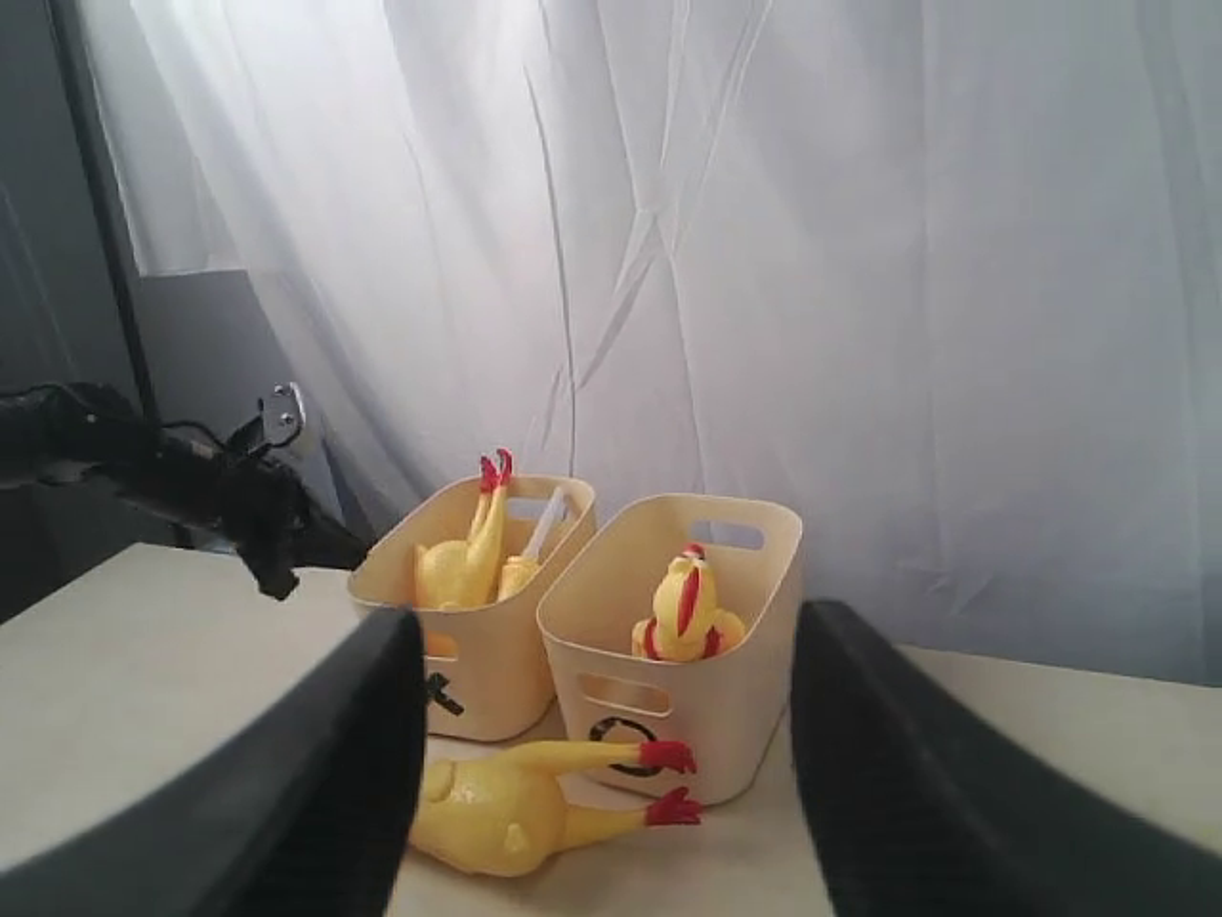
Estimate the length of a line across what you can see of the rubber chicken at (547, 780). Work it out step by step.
Actual size ≈ 8.0 cm
Endpoints: (540, 741), (562, 851)
Size in the image = √((562 - 540)² + (851 - 741)²) = 112 px
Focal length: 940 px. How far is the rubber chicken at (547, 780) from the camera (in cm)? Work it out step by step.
Distance = focal length × actual size / size in the image = 940 × 8.0 / 112 = 67.1 cm
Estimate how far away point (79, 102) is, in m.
1.290
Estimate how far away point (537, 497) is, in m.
0.986
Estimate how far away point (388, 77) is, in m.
1.026
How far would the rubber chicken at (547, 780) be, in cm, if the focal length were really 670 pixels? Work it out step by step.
Distance = focal length × actual size / size in the image = 670 × 8.0 / 112 = 47.9 cm
